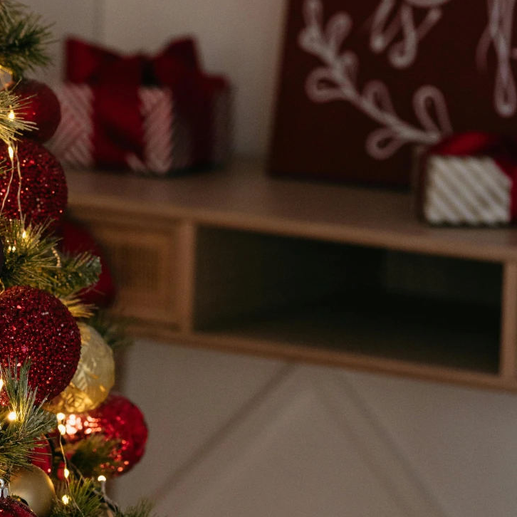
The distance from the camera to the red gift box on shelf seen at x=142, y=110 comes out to 315 cm.
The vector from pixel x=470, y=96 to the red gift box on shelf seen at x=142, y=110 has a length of 37 cm.
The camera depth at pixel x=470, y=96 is 309 cm.
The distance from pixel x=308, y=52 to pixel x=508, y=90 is 25 cm.
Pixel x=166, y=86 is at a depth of 318 cm.
